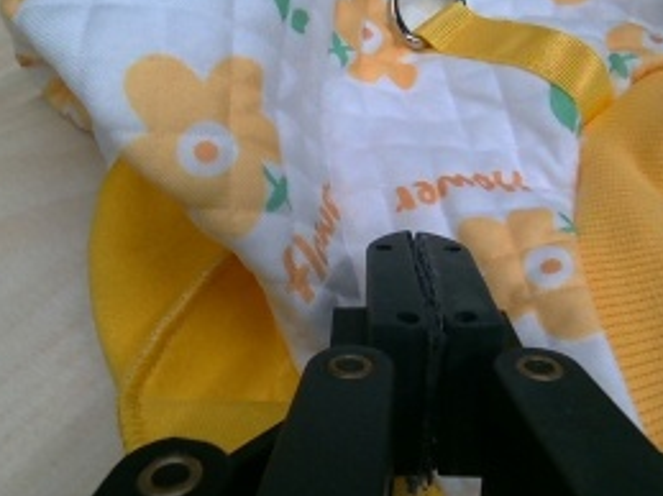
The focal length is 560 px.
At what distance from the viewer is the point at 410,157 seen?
0.356 feet

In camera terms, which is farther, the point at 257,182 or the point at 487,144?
the point at 487,144

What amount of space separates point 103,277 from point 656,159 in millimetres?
105

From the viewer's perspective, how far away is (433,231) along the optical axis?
98mm

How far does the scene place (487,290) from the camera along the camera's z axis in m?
0.08

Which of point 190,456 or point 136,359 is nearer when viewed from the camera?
point 190,456

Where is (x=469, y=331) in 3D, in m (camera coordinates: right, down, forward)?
(0.019, 0.011, 0.075)

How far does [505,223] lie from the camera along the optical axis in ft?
0.31

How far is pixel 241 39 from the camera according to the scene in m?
0.09

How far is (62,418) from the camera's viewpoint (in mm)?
108

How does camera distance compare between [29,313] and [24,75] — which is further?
[24,75]

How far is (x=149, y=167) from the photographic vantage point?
82 mm

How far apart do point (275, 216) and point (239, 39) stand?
30 mm

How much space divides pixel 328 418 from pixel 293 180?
4.3 centimetres

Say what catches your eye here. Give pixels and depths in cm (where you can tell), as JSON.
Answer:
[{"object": "yellow webbing strap", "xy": [520, 47], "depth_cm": 12.3}, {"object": "metal ring", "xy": [426, 6]}]

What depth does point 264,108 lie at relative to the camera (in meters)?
0.09

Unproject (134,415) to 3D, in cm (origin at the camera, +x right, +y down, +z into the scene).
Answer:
(-3.2, 2.7, 9.2)
